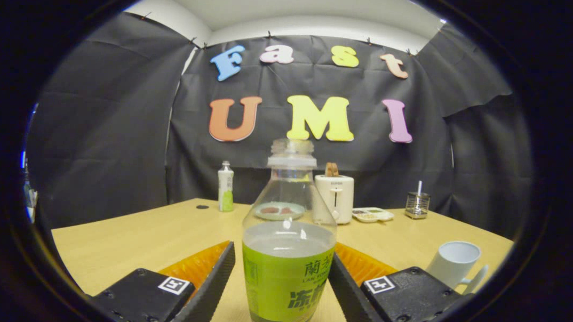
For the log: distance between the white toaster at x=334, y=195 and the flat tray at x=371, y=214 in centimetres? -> Approx. 21.4 centimeters
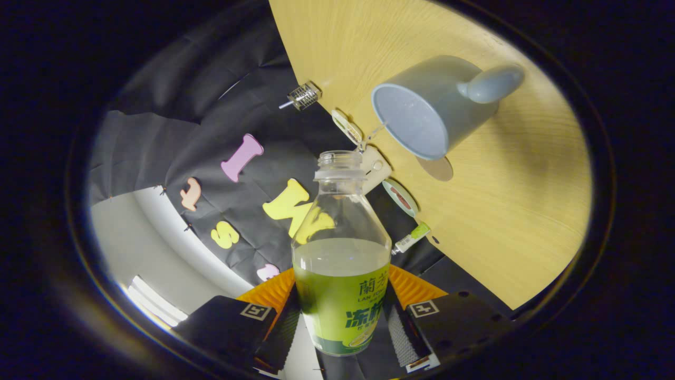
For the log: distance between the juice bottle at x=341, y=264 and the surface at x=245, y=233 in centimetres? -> Approx. 113.9 centimeters
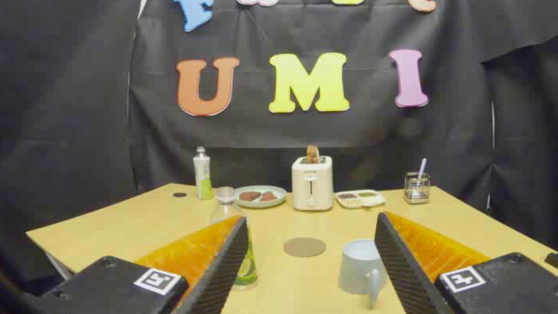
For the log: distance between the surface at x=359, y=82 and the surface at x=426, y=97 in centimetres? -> Approx. 32.2 centimeters
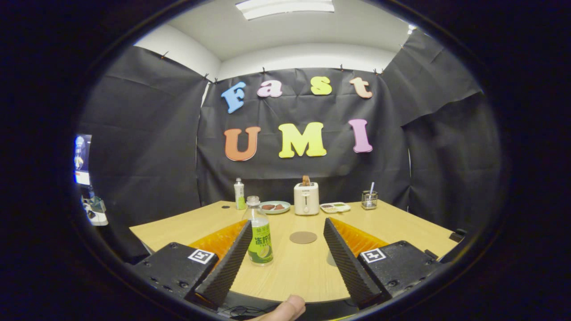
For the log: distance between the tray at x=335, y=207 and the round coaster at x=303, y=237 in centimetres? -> Approx. 36.9 centimeters
